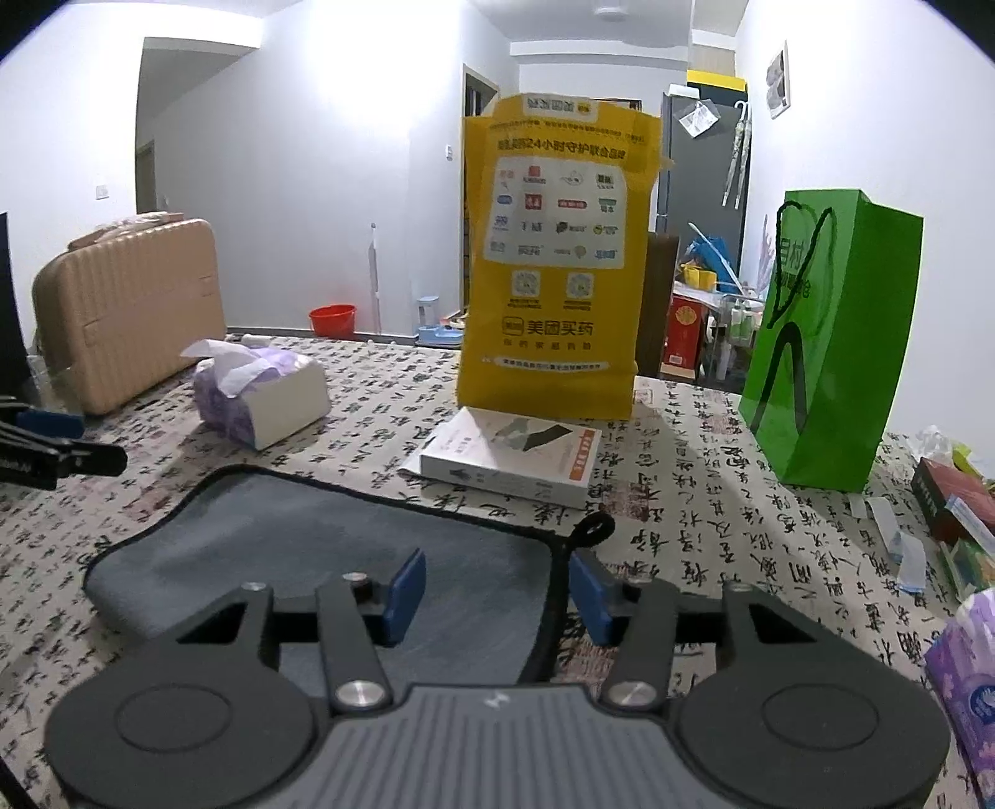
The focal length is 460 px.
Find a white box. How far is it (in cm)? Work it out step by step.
Location: (536, 459)
Edges: (429, 438), (591, 469)
Apparent size = √((591 - 429)² + (469 - 438)²) = 165 px
True size ≈ 13.4 cm
Distance from the camera = focal length × true size / apparent size = 460 × 13.4 / 165 = 37.4 cm
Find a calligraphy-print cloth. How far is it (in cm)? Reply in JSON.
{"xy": [696, 501], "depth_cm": 34.9}
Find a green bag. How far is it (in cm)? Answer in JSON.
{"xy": [841, 299], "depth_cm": 28.2}
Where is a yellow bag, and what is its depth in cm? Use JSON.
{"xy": [561, 175], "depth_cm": 32.1}
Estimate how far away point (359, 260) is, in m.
2.727
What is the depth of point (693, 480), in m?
0.375
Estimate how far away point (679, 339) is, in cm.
174.9
